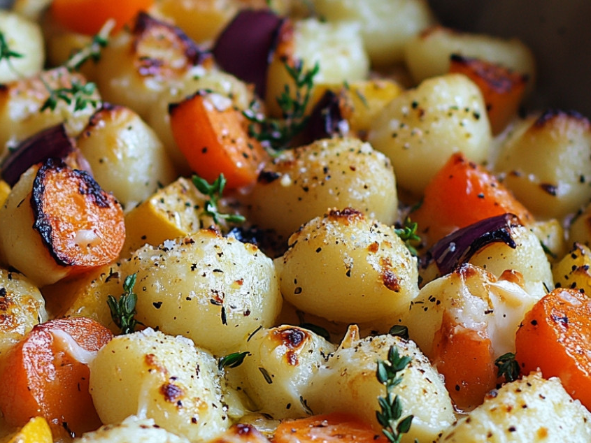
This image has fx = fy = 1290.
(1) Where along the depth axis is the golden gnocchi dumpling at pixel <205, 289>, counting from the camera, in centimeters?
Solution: About 26 centimeters.
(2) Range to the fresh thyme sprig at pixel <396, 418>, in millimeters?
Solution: The camera is 227 millimeters from the fresh thyme sprig at pixel <396, 418>.
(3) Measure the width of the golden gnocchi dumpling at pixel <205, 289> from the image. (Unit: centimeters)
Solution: 2 centimeters
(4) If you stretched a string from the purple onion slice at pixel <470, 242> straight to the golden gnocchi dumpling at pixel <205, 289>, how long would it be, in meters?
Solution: About 0.06 meters, straight-line.
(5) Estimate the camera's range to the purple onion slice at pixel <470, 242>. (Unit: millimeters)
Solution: Around 274 millimeters.
